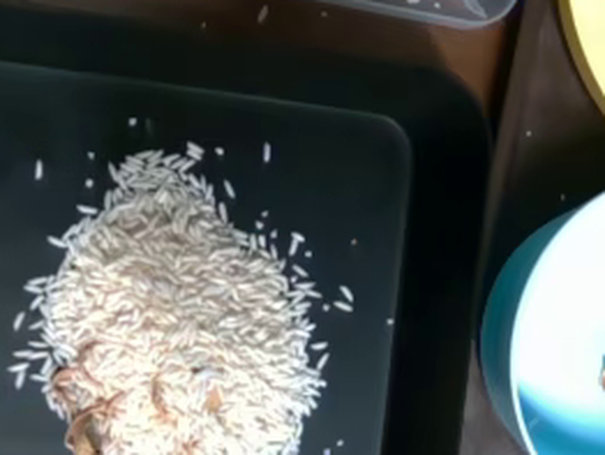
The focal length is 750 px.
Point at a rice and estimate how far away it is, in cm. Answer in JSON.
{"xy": [174, 308], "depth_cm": 24.8}
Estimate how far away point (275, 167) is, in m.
0.265
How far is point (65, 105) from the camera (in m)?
0.254
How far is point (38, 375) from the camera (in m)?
0.253
